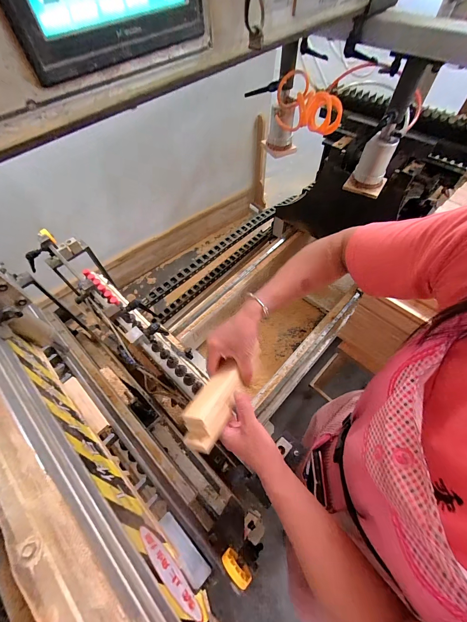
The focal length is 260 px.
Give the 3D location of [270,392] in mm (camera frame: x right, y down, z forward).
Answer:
(163, 363, 1142)

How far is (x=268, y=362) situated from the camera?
1.501m

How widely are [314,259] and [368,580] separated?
408 mm

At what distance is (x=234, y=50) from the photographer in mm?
352

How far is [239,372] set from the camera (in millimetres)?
419

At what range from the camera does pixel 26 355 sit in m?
0.410

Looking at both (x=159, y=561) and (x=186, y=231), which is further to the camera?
(x=186, y=231)

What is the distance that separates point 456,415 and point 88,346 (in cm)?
112.0

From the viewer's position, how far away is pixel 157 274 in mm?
1874

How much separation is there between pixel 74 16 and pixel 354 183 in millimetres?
671

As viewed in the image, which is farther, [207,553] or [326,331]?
[326,331]

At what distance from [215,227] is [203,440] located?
185.3 cm

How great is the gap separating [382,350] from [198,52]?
724 mm

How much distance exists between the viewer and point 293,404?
133.2 cm

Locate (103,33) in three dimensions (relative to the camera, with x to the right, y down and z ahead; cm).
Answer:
(-12.0, -25.7, 23.8)

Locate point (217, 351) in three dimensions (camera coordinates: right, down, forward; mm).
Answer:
(-25, 65, 413)

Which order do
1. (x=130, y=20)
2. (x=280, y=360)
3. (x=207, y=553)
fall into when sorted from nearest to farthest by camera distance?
1. (x=130, y=20)
2. (x=207, y=553)
3. (x=280, y=360)

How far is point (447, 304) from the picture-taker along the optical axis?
244 millimetres

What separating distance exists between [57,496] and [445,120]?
1.569 metres

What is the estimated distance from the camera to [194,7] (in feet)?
0.916

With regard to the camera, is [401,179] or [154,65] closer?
[154,65]

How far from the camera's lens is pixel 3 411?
0.255m

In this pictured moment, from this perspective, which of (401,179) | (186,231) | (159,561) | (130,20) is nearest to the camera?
(130,20)
